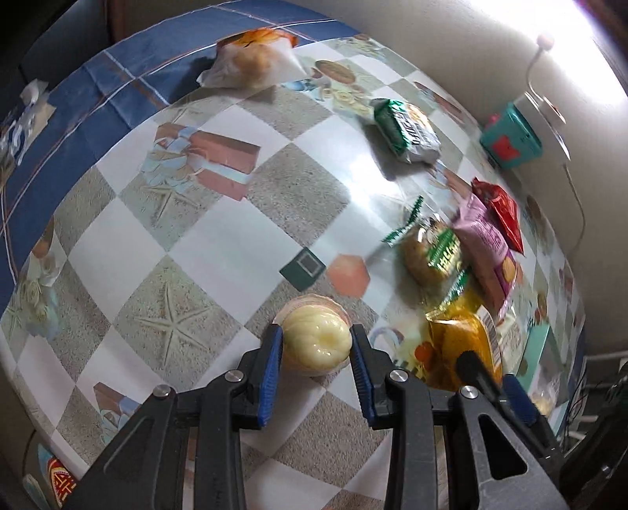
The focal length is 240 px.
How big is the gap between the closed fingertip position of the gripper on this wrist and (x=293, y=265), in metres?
0.046

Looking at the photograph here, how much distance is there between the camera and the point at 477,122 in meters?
0.287

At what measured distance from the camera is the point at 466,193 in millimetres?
223

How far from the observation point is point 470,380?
11.1 cm

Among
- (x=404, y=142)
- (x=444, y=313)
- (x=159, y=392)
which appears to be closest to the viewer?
(x=159, y=392)

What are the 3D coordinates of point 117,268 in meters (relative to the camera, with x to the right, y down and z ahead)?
(-0.128, 0.000, 0.120)

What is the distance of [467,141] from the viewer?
0.842ft

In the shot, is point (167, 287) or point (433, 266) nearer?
point (167, 287)

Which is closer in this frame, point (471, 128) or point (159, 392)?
point (159, 392)

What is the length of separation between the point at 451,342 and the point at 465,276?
0.218 feet

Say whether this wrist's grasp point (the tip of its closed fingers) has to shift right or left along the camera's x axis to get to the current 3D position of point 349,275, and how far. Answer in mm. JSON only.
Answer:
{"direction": "right", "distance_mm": 25}

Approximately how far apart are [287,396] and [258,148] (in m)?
0.176

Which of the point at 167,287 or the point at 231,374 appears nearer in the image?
the point at 231,374

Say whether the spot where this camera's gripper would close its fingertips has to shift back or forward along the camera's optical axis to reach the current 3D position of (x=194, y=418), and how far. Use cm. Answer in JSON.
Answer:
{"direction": "back", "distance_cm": 6.7}

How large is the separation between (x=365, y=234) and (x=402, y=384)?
12.0cm

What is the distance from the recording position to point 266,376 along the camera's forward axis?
8.1 centimetres

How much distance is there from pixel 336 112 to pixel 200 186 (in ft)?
0.474

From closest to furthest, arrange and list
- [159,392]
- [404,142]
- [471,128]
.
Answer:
[159,392], [404,142], [471,128]

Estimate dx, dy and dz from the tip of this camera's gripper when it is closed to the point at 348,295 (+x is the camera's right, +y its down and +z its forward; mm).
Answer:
(24, -17, 29)

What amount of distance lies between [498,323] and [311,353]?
215 millimetres

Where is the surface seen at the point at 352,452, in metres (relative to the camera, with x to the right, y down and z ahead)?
(0.029, 0.133, 0.137)

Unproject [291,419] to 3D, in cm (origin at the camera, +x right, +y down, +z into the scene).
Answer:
(-1.4, 9.6, 13.2)

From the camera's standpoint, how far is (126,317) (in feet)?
0.382

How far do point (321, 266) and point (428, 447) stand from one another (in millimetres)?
126

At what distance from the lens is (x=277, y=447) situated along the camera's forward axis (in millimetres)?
125

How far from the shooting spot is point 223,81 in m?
0.152

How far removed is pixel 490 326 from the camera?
150mm
